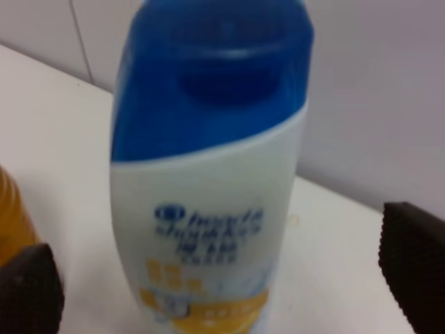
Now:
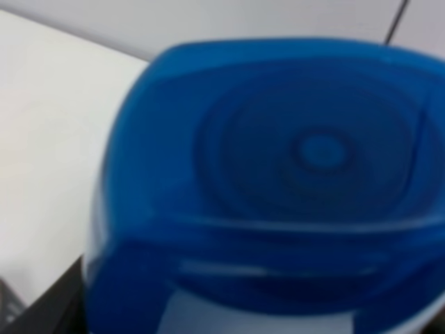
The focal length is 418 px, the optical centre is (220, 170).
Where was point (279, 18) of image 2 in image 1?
out of view
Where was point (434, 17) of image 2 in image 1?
out of view
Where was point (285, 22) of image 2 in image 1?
out of view
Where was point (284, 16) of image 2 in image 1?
out of view
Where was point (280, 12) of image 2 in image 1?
out of view
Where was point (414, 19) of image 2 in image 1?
out of view
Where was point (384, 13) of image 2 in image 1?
out of view
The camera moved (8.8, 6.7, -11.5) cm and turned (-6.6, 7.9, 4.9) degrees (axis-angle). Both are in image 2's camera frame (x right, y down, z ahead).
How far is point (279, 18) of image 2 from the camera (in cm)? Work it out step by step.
Same point in image 1: out of view, so can't triangulate
Estimated depth ≈ 33.9 cm
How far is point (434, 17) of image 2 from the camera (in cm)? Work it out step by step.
Same point in image 1: out of view, so can't triangulate
Estimated depth ≈ 30.5 cm
